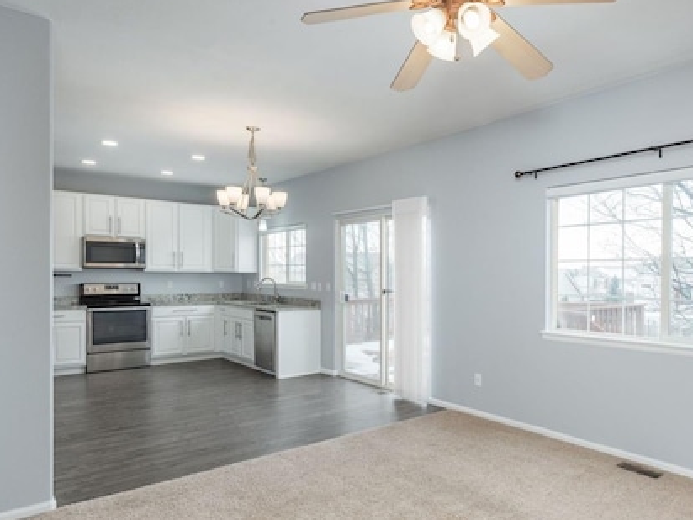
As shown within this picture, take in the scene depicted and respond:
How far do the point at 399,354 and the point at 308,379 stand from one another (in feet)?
5.10

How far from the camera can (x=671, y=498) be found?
8.52ft

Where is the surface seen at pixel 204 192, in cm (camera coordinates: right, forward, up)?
(-221, 846, 106)

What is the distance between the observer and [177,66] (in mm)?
3525

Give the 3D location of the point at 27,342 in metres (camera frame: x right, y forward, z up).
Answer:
(-1.67, 2.91, -0.45)

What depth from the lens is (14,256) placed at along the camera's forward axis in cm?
290

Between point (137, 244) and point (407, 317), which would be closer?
point (407, 317)

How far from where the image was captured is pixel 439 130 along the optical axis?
185 inches

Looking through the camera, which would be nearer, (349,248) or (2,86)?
(2,86)

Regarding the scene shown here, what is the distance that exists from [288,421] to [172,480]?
1326 millimetres

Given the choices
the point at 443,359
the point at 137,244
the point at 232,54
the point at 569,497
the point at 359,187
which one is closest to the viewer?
the point at 569,497

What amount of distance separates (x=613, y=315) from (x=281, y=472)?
260 cm

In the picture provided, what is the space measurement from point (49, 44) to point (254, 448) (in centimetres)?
285

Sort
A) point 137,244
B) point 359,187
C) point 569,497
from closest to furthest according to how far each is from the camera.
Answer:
point 569,497, point 359,187, point 137,244

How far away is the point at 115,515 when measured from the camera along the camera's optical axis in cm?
282

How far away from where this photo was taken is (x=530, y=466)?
3168 millimetres

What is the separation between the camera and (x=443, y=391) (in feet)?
15.7

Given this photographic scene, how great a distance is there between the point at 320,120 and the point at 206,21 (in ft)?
5.68

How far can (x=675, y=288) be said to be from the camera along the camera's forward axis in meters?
3.08

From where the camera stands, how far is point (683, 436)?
291 centimetres

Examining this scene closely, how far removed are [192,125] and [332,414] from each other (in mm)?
2945

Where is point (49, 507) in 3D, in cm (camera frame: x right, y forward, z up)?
(-159, 291, -136)

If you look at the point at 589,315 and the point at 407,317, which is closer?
the point at 589,315
